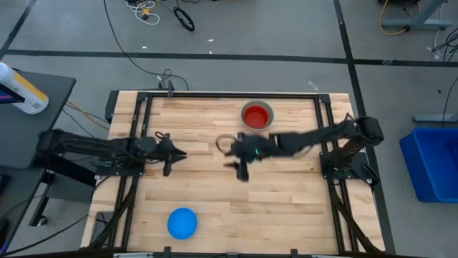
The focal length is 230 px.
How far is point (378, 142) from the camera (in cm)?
66.2
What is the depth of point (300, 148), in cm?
71.8
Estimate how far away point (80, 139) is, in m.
0.795
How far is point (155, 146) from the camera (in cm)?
90.5
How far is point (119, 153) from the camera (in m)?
0.833
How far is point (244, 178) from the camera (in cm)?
77.1
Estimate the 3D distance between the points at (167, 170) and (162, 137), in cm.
13.2
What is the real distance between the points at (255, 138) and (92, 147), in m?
0.576
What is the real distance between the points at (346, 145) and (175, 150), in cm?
66.6
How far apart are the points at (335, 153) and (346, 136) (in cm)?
27.2
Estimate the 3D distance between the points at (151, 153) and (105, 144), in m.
0.163
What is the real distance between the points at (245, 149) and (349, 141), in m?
0.369
